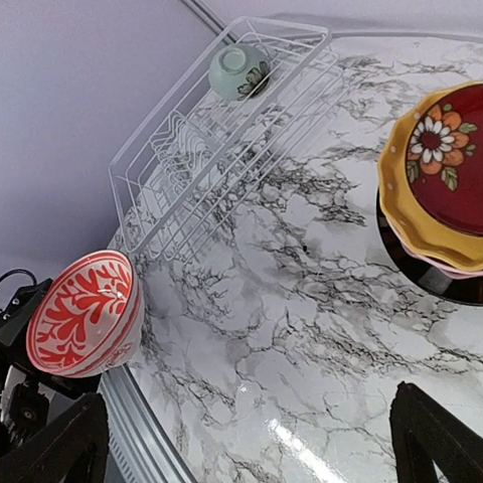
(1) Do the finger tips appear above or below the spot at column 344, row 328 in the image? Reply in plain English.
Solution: In the image, the finger tips are below the spot at column 344, row 328.
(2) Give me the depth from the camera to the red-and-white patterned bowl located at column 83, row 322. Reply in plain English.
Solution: I'd estimate 283 millimetres.
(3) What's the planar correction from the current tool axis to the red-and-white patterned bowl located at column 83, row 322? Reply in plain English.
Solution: Move 146 millimetres to the left and 106 millimetres down.
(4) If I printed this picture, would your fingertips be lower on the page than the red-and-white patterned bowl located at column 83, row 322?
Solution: Yes.
